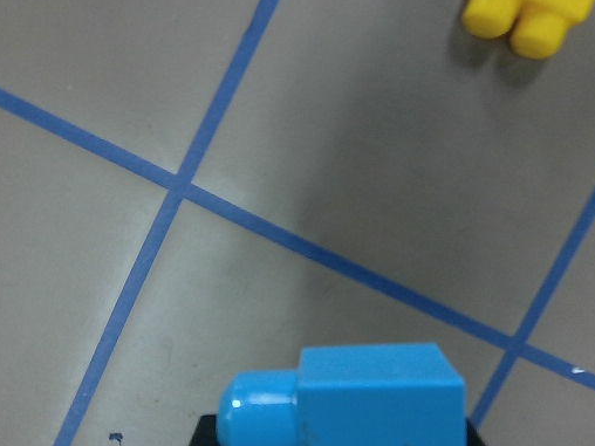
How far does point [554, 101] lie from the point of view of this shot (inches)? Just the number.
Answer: 13
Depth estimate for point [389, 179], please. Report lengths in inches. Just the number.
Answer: 13
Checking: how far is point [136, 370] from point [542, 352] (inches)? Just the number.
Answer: 10
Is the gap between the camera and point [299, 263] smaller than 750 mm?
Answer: Yep.
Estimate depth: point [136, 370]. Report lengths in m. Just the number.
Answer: 0.34
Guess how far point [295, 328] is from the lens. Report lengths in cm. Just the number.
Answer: 34
